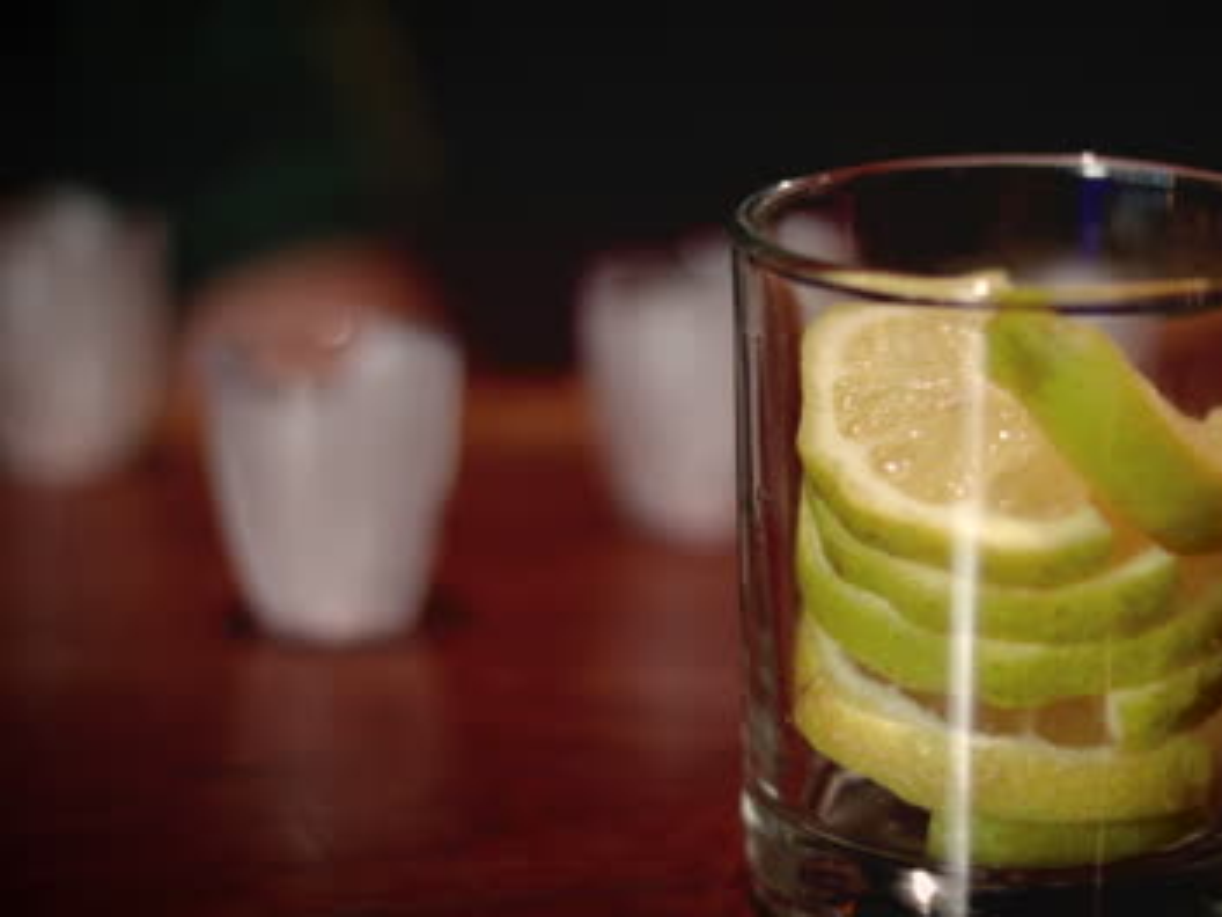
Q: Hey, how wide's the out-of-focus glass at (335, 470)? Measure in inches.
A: around 1.6 inches
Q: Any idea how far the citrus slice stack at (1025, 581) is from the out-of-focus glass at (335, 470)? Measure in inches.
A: around 7.6 inches
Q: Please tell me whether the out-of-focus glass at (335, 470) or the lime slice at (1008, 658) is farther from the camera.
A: the out-of-focus glass
